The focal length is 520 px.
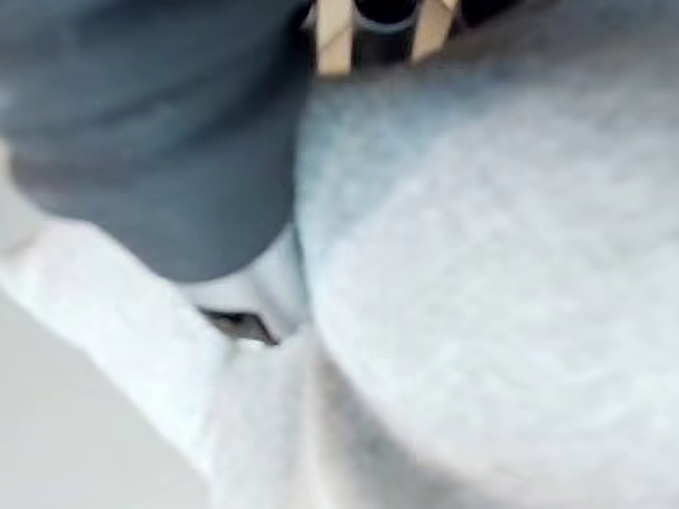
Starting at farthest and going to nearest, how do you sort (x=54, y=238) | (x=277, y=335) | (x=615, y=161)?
(x=54, y=238), (x=277, y=335), (x=615, y=161)

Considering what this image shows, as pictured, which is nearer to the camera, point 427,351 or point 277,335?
point 427,351

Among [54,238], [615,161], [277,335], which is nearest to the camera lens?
[615,161]

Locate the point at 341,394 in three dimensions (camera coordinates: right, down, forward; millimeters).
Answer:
(0, 24, 89)

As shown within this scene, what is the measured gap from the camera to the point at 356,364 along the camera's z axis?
0.284ft

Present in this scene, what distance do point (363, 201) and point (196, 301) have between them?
0.04m

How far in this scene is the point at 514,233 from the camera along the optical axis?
8.2 cm

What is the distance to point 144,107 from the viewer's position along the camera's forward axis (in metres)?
0.06

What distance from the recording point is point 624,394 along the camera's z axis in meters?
0.08

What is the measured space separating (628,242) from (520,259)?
0.01 m

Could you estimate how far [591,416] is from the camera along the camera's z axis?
0.08 meters

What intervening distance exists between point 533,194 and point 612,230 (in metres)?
0.01

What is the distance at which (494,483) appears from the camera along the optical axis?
7.9 cm

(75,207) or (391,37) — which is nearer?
(75,207)

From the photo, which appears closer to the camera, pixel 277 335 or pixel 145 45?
pixel 145 45

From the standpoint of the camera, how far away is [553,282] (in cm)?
8.0

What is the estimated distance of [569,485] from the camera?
0.259ft

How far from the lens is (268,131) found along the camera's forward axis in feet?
0.24

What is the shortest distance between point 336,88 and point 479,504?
0.07 m

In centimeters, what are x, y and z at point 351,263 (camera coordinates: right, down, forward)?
(0.2, 0.1, 8.8)

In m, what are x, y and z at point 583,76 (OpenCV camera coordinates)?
(0.038, -0.028, 0.084)

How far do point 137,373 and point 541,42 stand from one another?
0.11 m

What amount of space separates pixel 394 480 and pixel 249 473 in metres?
0.04
